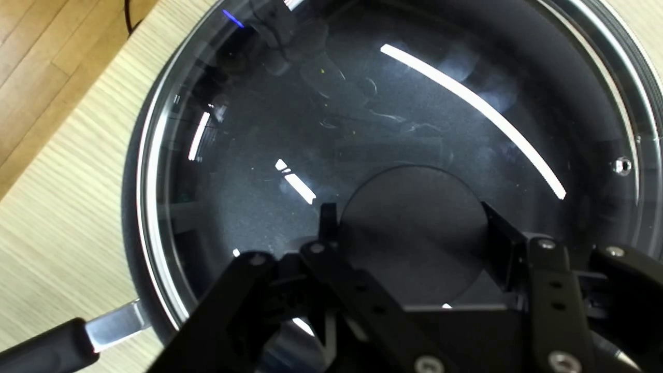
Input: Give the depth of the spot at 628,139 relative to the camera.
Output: 20.4 centimeters
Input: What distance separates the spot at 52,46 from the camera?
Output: 99.8 centimeters
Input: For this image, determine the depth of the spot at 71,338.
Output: 17.9 centimeters
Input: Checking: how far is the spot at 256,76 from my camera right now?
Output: 22.2 centimeters
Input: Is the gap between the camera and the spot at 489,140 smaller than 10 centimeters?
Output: no
